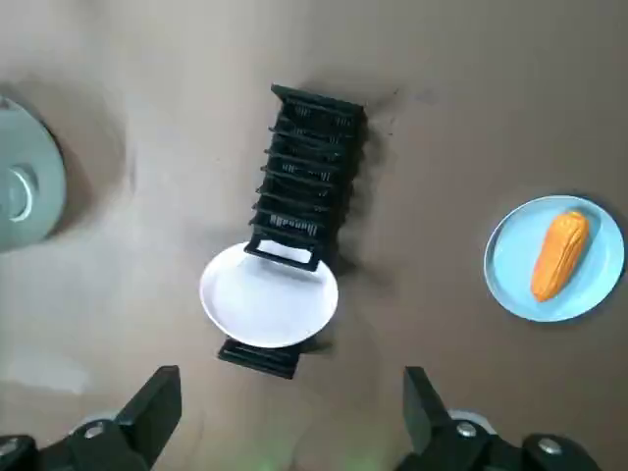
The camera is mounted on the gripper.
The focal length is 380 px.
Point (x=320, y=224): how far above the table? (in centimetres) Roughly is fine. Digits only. 4
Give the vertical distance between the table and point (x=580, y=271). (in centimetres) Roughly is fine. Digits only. 0
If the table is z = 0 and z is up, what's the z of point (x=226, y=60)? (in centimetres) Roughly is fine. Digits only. 0
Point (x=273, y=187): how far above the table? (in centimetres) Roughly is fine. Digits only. 4
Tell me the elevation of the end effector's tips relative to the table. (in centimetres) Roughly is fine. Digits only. 43
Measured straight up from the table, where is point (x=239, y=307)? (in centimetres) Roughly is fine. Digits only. 12
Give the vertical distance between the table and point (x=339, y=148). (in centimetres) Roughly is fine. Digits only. 3
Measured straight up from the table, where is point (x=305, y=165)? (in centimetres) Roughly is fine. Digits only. 4
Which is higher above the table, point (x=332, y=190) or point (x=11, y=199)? point (x=11, y=199)
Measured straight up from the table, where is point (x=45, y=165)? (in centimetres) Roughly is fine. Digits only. 6
